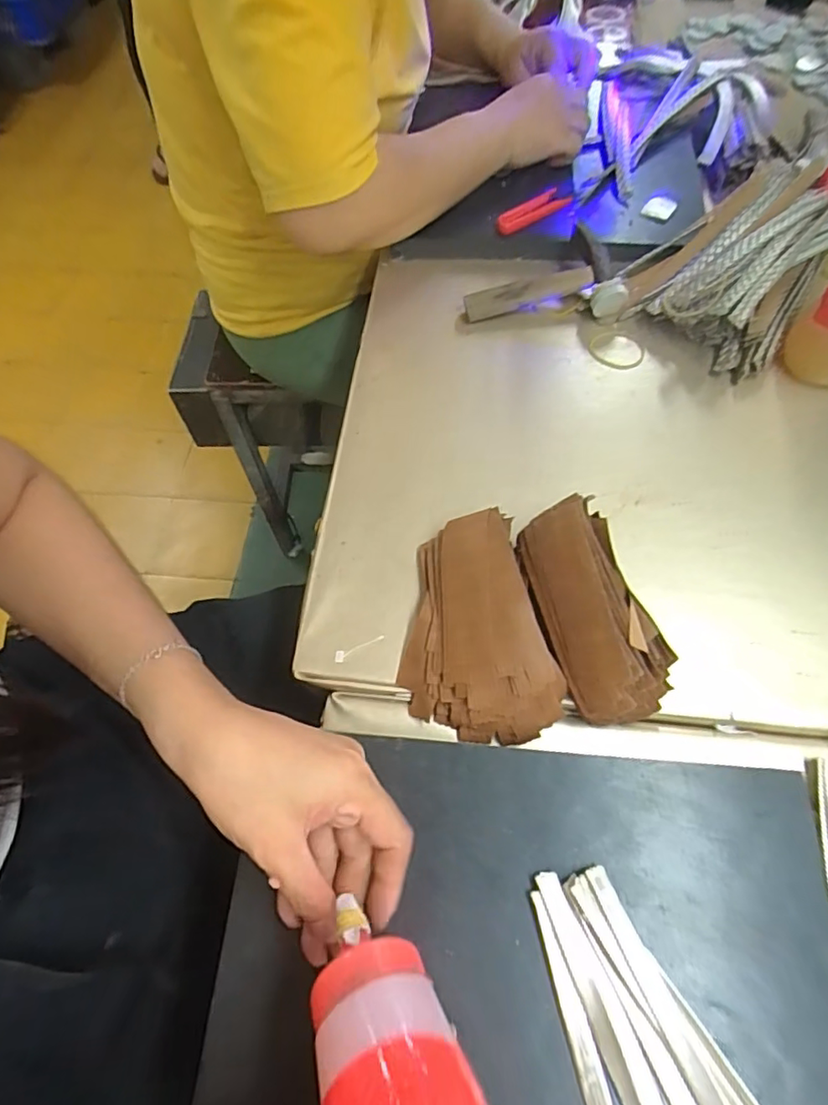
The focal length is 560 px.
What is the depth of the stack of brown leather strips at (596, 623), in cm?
35.1
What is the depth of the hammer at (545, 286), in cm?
51.5
